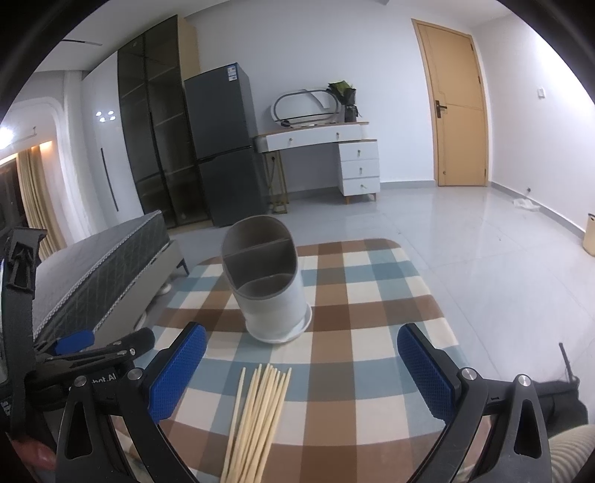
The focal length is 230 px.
* **pixel [295, 312] vs pixel [428, 230] closest:** Pixel [295, 312]
* **depth of pixel [394, 121]:** 1.98 meters
* **nearer to lens (pixel [311, 315] / pixel [120, 216]):** Pixel [311, 315]
* **camera distance pixel [430, 147] minus pixel [252, 348]:** 1.75 meters
